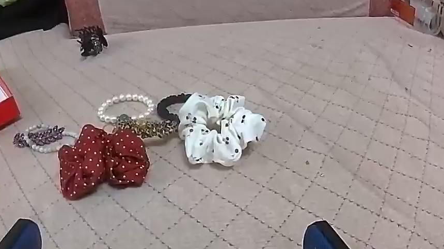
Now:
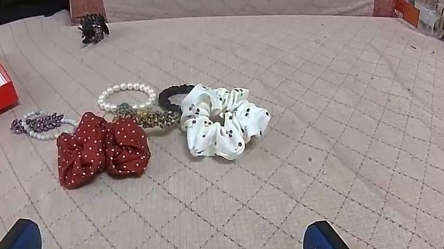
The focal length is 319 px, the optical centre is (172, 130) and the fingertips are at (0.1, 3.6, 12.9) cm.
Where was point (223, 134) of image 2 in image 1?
[220, 141]
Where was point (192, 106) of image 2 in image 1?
[189, 115]
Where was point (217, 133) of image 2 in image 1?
[214, 141]
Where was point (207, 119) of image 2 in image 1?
[204, 127]
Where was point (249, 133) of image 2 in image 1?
[245, 139]
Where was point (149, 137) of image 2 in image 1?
[148, 147]
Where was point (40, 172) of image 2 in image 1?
[43, 184]
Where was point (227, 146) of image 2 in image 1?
[224, 153]
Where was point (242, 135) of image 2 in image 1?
[239, 141]
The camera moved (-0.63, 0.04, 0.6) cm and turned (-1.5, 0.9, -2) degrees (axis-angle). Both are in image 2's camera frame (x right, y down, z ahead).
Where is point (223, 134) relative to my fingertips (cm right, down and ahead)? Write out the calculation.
In image 1: (220, 141)
Lens distortion: small
Corrected for the turn = (220, 141) rotated by (1.5, -0.9, 2) degrees = (215, 134)
Parallax in x = 215 − 223 = -8 px, too small to triangulate
Depth by eye ≈ 28.7 cm
Right of the camera = (x − centre x) × depth / focal length = (223 − 172) × 28.7 / 319 = 4.6 cm
Down from the camera = (y − centre y) × depth / focal length = (134 − 130) × 28.7 / 319 = 0.4 cm
From the fingertips = (right, down, depth) − fingertips = (4.6, 0.4, 28.7) − (0.1, 3.6, 12.9) = (4.5, -3.2, 15.8) cm
Between the fingers? no
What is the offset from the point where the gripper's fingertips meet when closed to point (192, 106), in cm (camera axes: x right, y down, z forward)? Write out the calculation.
In image 1: (189, 115)
Lens distortion: small
Corrected for the turn = (189, 115) rotated by (1.5, -0.9, 2) degrees = (185, 107)
Parallax in x = 185 − 192 = -7 px, too small to triangulate
Depth by eye ≈ 30.8 cm
Right of the camera = (x − centre x) × depth / focal length = (192 − 172) × 30.8 / 319 = 1.9 cm
Down from the camera = (y − centre y) × depth / focal length = (106 − 130) × 30.8 / 319 = -2.3 cm
From the fingertips = (right, down, depth) − fingertips = (1.9, -2.3, 30.8) − (0.1, 3.6, 12.9) = (1.8, -5.9, 17.9) cm
Between the fingers? no
